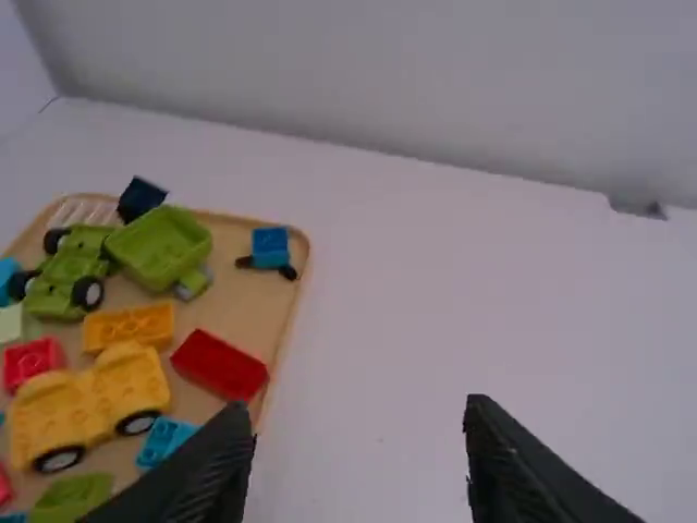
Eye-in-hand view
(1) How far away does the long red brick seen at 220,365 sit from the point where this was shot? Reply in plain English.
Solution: About 30.8 cm.
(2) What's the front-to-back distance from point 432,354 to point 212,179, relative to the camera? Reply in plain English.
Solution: Point 212,179 is farther by 12.0 cm.
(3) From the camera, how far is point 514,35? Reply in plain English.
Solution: About 43.2 cm.
